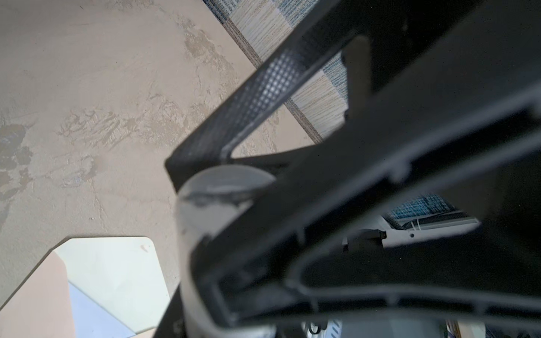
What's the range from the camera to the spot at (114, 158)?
30.7 cm
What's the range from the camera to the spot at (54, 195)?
25.0 cm
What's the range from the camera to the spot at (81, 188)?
27.1 cm
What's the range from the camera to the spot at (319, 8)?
6.8 cm
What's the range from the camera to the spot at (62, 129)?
27.0 cm
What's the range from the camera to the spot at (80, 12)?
32.2 cm
